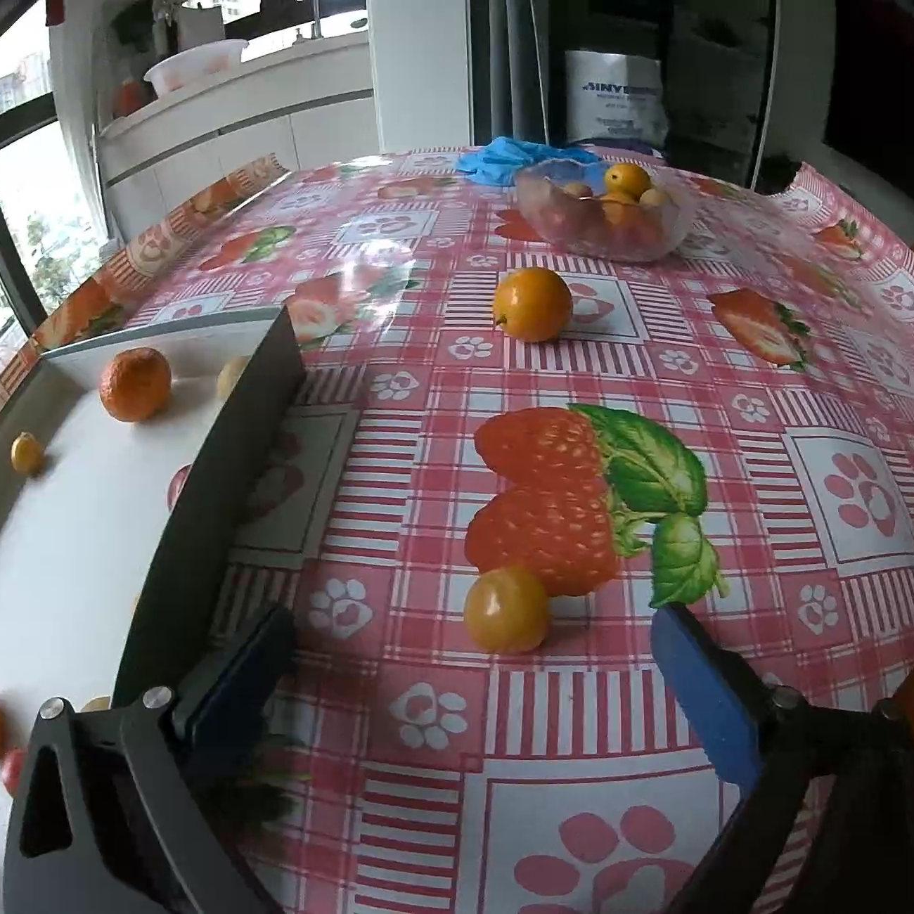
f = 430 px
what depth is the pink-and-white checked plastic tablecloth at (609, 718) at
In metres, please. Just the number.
0.097
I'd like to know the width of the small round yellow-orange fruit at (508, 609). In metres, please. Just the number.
0.021
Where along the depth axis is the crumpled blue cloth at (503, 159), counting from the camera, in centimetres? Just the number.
34.7
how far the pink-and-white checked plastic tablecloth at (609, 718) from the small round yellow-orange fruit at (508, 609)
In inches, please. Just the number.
1.6
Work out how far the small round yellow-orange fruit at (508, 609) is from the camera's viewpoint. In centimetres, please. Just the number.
9.8
